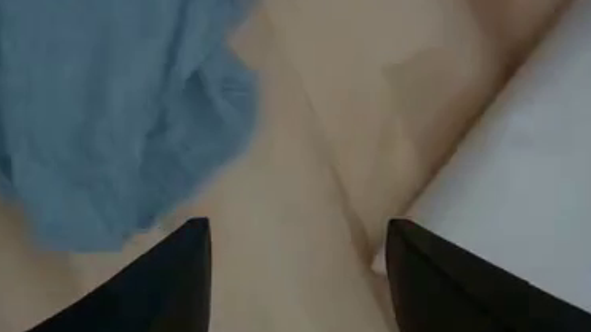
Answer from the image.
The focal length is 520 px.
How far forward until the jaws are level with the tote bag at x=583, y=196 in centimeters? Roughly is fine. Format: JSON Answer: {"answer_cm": 15}
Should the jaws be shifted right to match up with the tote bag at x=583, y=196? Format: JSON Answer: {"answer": true}
